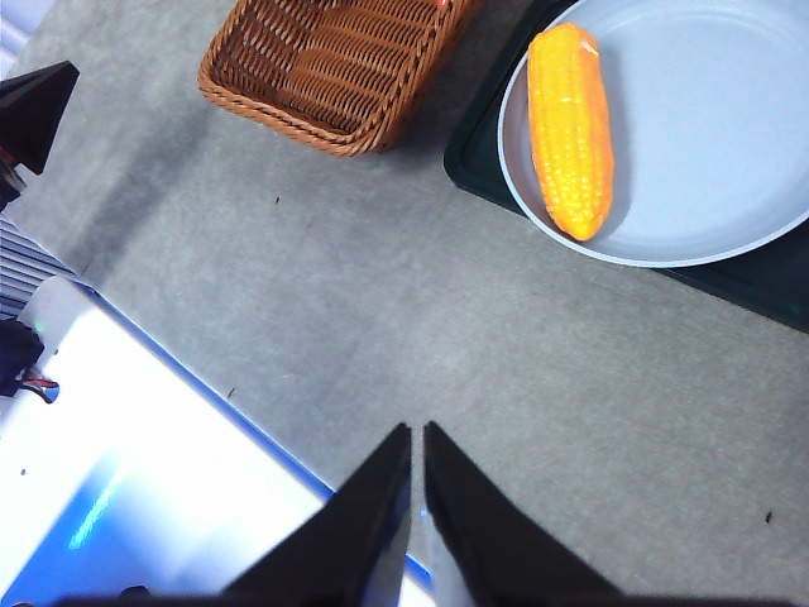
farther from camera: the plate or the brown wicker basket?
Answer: The brown wicker basket.
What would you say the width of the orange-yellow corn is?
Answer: 4.4 centimetres.
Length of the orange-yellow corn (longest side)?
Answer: 13.2 centimetres.
